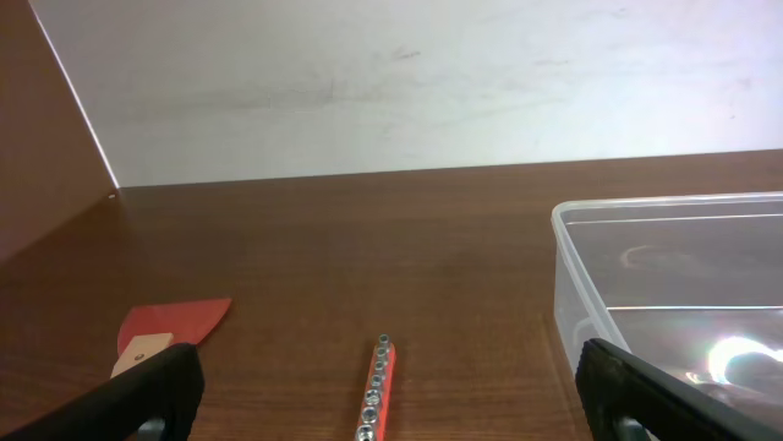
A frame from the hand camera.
For alignment with the container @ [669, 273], would you move the gripper left or right?
Answer: The container? right.
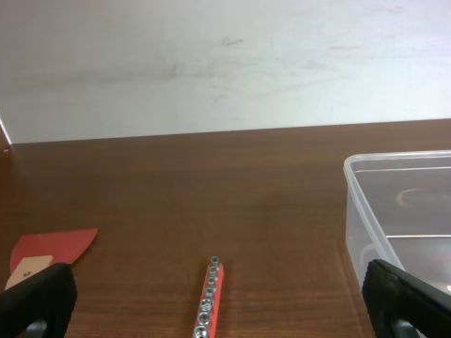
For alignment with the container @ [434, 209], would you move the gripper left or right?
Answer: The container? right.
